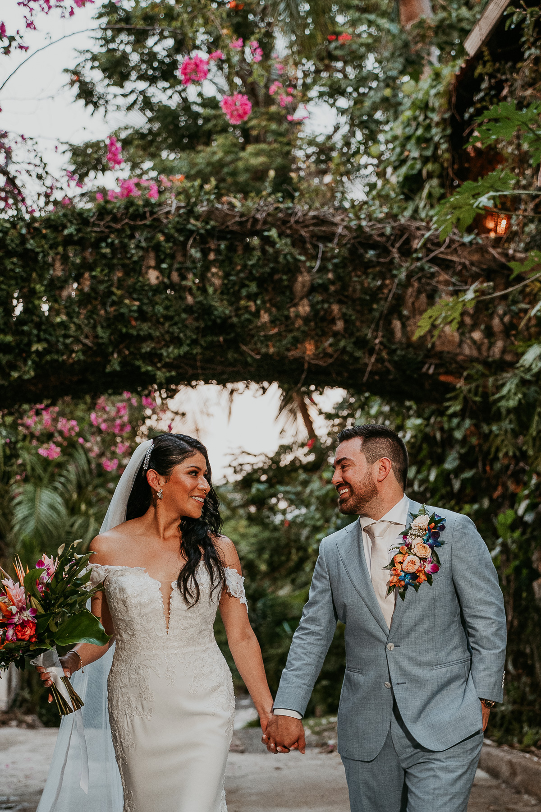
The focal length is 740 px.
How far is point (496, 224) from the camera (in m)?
6.74
